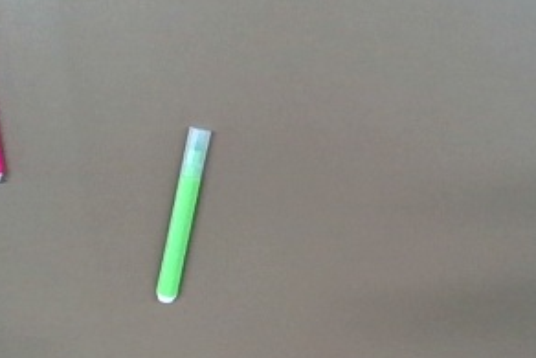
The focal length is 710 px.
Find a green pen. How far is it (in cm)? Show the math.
Pixel: (197, 136)
Edges: (164, 302), (200, 130)
Apparent size = √((200 − 164)² + (302 − 130)²) = 176 px
True size ≈ 13.2 cm
Distance from the camera = focal length × true size / apparent size = 710 × 13.2 / 176 = 53.2 cm
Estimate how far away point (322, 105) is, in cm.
50.8
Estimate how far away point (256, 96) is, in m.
0.51
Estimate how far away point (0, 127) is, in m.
0.51
